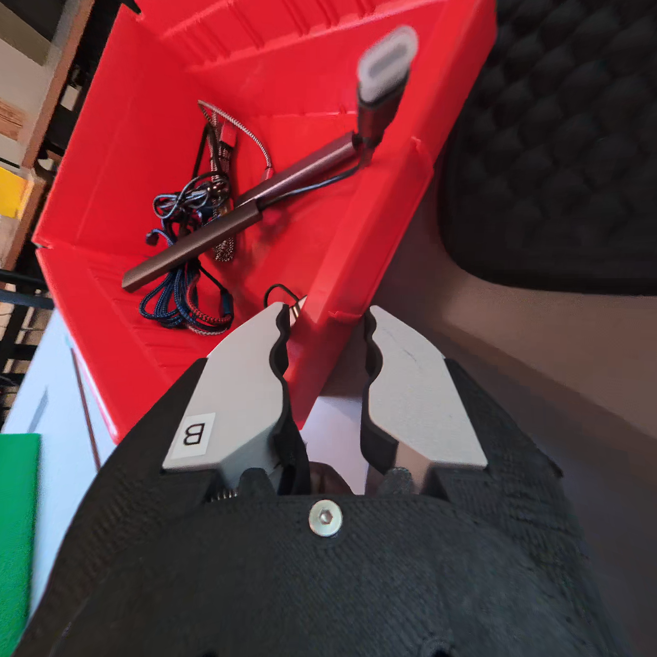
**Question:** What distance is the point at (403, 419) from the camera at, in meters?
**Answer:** 0.08 m

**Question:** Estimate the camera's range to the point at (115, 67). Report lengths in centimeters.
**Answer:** 23 cm

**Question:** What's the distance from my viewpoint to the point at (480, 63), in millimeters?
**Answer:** 114 mm

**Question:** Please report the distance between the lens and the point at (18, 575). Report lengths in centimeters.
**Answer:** 35 cm

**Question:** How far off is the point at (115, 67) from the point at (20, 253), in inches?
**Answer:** 65 in

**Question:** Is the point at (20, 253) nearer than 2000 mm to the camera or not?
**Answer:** yes

